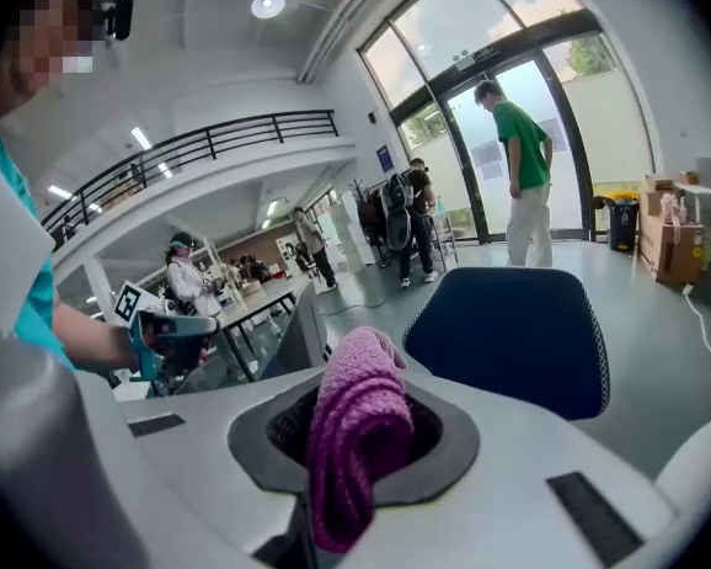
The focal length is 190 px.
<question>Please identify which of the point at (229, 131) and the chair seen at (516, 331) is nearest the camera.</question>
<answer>chair seen at (516, 331)</answer>
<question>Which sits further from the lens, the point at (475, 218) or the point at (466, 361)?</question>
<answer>point at (475, 218)</answer>
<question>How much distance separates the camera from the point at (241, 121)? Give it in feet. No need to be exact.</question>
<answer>7</answer>
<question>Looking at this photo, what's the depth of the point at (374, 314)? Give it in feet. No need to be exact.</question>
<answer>7</answer>
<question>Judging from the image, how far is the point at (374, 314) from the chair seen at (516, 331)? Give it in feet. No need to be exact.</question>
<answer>6</answer>
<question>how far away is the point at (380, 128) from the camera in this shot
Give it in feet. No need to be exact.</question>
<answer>9</answer>
